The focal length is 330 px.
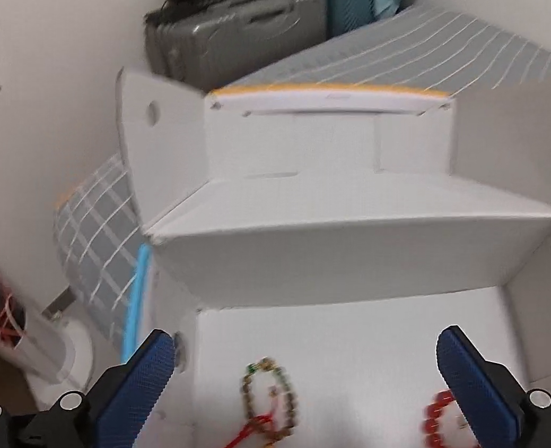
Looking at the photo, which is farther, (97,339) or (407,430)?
(97,339)

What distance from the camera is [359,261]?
0.245 m

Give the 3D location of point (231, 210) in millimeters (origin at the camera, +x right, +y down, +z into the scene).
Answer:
(-34, -10, 248)

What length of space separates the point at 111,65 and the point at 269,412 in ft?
2.807

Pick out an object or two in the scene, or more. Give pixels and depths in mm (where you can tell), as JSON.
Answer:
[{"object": "red bead bracelet", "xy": [445, 432]}, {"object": "box lid", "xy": [328, 146], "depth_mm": 418}, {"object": "brown bead bracelet", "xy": [268, 390]}, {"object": "open white cardboard box", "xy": [360, 316], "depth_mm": 291}]

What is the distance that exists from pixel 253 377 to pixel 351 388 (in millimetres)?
86

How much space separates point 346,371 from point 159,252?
0.184 meters

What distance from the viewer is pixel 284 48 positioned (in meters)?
0.754

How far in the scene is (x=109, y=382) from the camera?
0.243ft

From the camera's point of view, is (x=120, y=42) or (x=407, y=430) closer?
(x=407, y=430)

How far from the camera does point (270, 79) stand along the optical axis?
0.622 m

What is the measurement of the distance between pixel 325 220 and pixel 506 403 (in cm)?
16.5

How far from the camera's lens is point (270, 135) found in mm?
416

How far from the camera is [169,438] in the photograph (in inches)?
7.43

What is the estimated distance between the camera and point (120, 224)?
1.261ft

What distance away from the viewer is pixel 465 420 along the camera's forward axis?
21.2 cm

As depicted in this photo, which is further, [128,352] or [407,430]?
[407,430]

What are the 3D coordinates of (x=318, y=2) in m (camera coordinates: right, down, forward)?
(0.103, -0.612, 0.743)
